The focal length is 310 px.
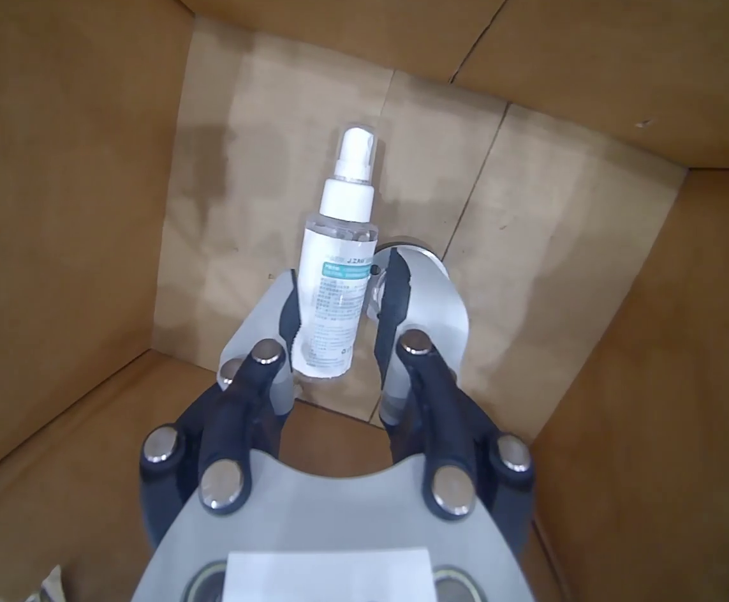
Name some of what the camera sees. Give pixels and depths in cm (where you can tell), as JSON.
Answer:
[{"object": "box", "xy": [64, 173], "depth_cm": 11.6}, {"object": "spray bottle", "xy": [337, 251]}]

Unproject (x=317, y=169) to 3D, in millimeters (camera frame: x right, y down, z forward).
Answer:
(-28, -76, 169)

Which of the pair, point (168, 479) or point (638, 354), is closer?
point (168, 479)

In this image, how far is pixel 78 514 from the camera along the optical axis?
114 millimetres

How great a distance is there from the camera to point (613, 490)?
143 millimetres

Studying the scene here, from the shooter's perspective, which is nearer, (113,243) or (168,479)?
(168,479)

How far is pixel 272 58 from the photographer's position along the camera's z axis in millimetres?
149

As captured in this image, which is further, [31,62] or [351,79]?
[351,79]

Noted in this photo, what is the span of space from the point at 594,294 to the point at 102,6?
0.283 metres

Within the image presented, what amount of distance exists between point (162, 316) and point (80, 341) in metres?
0.058

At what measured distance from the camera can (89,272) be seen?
0.146 meters

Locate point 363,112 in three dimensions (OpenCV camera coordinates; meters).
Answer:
(-0.001, -0.104, 0.158)

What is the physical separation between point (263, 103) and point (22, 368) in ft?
0.583

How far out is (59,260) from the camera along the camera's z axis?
128mm

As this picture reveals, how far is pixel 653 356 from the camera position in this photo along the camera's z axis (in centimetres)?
14.9

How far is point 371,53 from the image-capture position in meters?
0.136

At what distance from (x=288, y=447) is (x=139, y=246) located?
0.154m

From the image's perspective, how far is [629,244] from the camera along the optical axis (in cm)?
17.4
